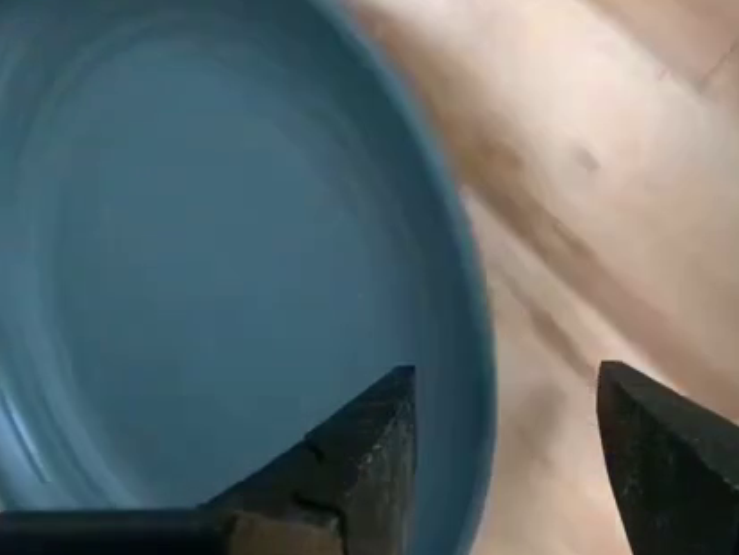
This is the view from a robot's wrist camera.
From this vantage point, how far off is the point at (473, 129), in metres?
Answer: 0.123 metres.
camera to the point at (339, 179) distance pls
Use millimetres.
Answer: 138 millimetres from the camera.
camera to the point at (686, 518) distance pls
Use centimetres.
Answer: It's roughly 6.6 centimetres from the lens.
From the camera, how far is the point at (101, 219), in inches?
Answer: It's about 7.3 inches away.
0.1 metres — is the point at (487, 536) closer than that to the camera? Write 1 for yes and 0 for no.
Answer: 0
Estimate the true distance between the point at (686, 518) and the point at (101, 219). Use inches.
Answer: My estimate is 6.9 inches.
